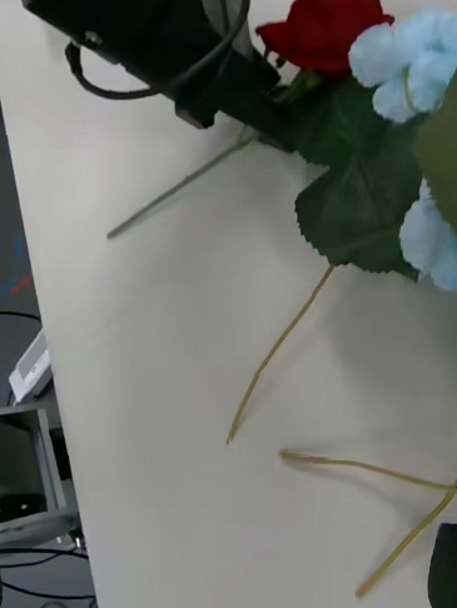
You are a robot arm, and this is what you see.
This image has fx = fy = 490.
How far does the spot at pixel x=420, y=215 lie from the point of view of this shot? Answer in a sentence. Its depth is about 23.6 cm.
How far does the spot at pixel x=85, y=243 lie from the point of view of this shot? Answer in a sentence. Its depth is about 53.0 cm.
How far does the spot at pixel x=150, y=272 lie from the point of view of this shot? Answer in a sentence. Its depth is about 45.9 cm.
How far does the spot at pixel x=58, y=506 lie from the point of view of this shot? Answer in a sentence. Its depth is about 67.7 cm.
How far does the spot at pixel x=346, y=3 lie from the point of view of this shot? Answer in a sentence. Its depth is about 31.9 cm.
